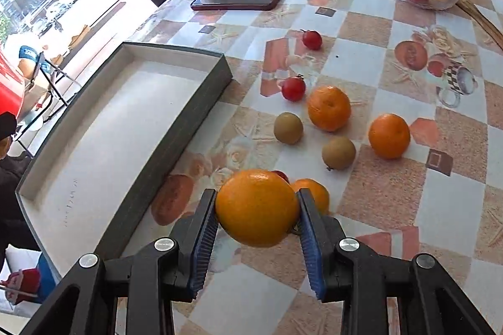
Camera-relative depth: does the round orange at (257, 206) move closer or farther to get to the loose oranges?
farther
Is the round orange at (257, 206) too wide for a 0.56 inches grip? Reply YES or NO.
YES
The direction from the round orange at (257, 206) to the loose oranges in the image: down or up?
up
